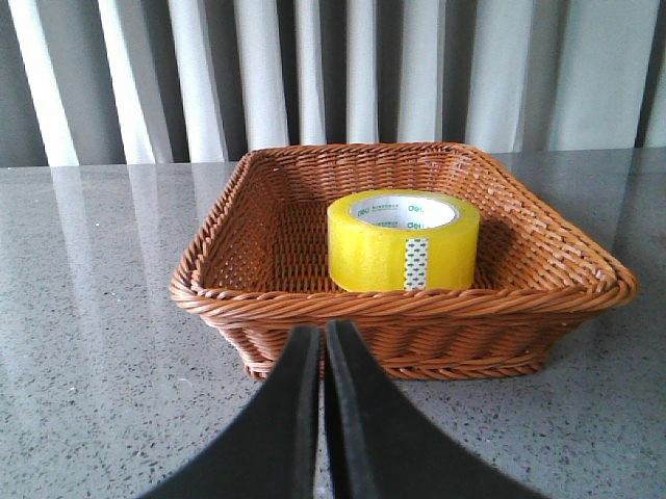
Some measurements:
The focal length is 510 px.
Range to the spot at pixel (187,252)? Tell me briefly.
About 12.0in.

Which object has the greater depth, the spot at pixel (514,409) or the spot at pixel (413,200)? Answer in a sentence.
My answer is the spot at pixel (413,200).

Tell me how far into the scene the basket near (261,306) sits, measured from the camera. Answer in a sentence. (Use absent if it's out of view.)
It's about 9.5in away.

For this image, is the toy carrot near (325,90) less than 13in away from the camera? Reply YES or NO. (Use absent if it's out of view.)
absent

